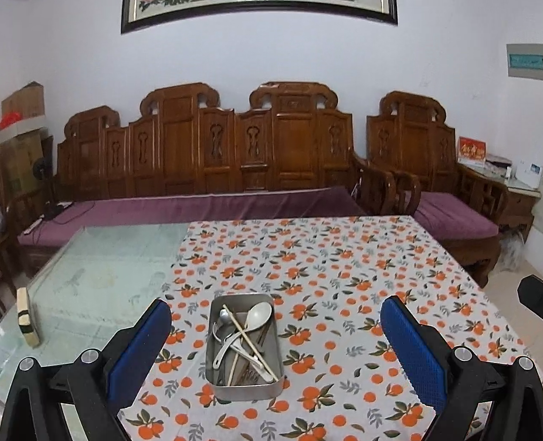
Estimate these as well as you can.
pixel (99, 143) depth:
1.46 m
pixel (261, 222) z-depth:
0.91 m
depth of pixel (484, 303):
0.48 m
